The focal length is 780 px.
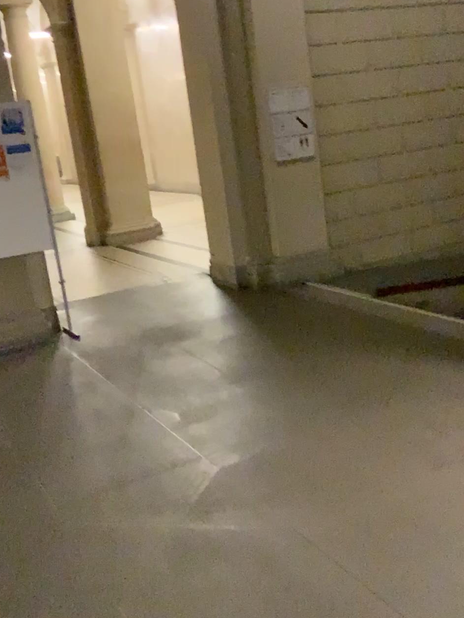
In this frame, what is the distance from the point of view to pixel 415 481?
3334mm

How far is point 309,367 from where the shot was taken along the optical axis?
16.1 feet

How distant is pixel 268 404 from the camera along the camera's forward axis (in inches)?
175

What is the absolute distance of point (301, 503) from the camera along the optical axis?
3298mm

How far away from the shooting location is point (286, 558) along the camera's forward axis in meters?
2.91

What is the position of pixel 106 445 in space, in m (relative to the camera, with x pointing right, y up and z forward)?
(-0.66, -0.72, 4.20)

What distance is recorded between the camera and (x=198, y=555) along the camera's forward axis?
303 cm

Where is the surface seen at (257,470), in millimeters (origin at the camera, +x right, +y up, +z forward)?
(119, -752, 3665)

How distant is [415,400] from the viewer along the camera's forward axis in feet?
13.8

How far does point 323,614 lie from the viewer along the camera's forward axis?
2.56 m

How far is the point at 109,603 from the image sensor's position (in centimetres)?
281
